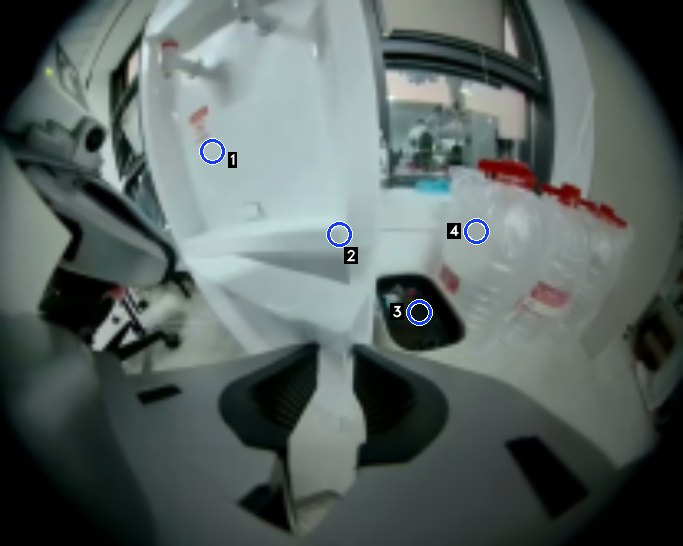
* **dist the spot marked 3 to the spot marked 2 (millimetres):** 363
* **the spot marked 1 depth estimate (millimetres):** 136
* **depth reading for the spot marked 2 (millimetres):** 142
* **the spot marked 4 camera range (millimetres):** 276
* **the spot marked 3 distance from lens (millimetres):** 395
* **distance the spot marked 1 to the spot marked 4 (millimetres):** 465
